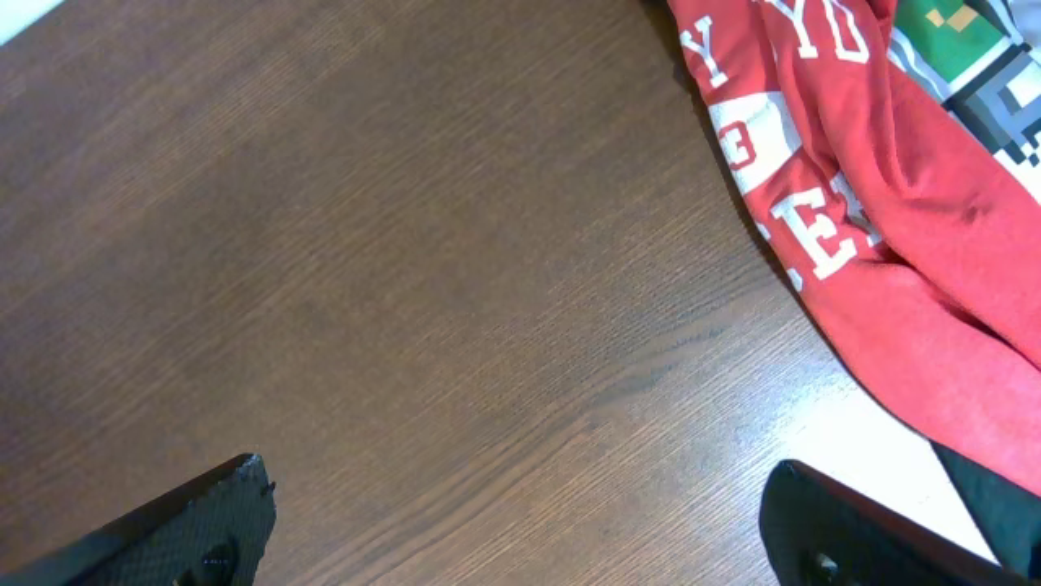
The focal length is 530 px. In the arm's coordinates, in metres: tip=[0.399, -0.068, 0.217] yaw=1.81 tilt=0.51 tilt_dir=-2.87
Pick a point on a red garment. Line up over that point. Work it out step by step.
Red garment: pixel (919, 293)
Spot straight below the gripper: (524, 380)
Error right in the picture ≈ 0.224 m
Error up in the picture ≈ 0.051 m
Picture right, in the arm's axes = (cos(yaw), sin(yaw)) = (cos(1.81), sin(1.81)) = (-0.237, 0.972)
Picture up, in the arm's axes = (-sin(yaw), cos(yaw)) = (-0.972, -0.237)
Move = error right × picture right + error up × picture up = 0.224 × (-0.237, 0.972) + 0.051 × (-0.972, -0.237) = (-0.103, 0.206) m
New position = tip + move = (0.399, -0.068) + (-0.103, 0.206) = (0.296, 0.138) m
Length of the move = √((-0.103)² + 0.206²) = 0.230 m
Lined up before moving (within 0.02 m)? 0.230 ≥ 0.02, so no
